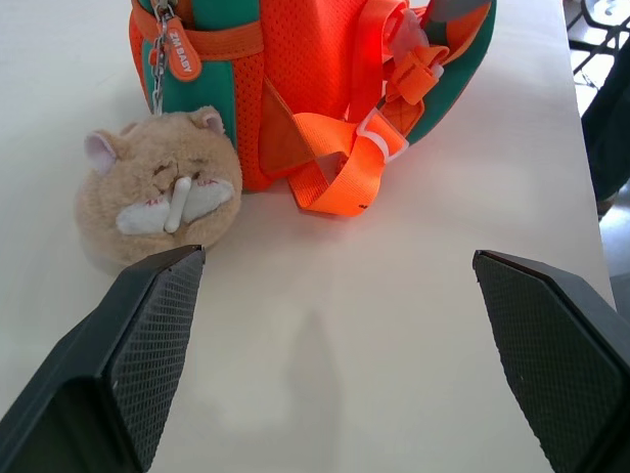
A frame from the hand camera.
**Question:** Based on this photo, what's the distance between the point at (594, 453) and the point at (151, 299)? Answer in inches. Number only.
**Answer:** 3.0

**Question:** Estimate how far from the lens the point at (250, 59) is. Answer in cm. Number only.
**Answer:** 18.5

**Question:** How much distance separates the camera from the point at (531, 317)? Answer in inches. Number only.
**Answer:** 3.1

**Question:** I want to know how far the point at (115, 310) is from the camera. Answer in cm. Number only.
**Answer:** 6.7

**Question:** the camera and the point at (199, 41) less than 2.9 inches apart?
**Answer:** No.

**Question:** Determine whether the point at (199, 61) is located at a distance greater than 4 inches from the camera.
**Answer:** Yes.

